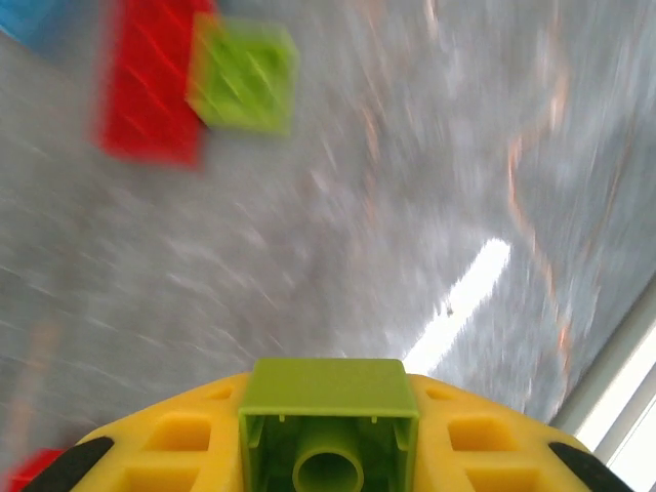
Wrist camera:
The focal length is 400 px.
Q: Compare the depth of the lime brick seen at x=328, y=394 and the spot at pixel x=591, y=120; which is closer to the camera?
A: The lime brick seen at x=328, y=394
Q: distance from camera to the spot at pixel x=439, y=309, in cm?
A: About 17 cm
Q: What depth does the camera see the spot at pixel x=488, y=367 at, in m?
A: About 0.17 m
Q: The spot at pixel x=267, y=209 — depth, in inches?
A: About 7 in
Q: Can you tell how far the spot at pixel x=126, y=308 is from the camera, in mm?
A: About 163 mm
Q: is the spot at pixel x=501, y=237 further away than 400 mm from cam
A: No
